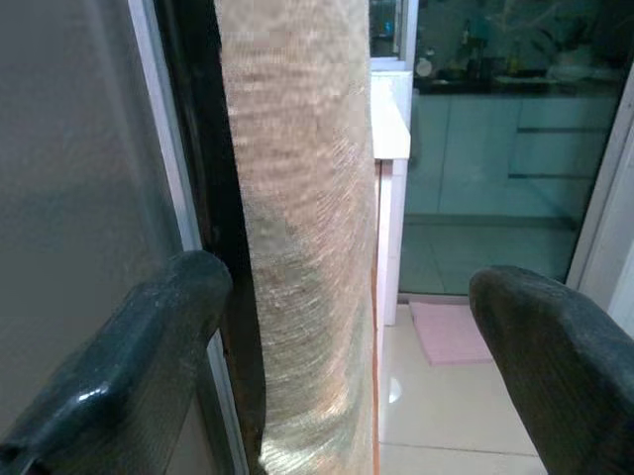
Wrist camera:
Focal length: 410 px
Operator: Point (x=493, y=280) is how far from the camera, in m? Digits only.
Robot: 0.092
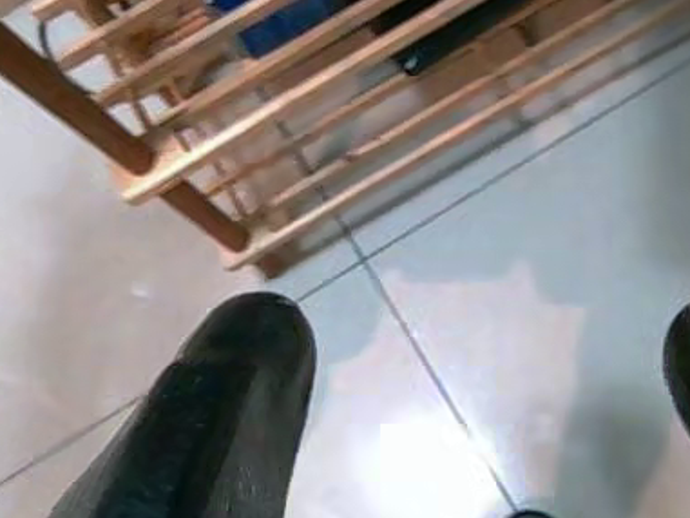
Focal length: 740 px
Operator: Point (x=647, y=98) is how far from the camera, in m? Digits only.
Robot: 0.695
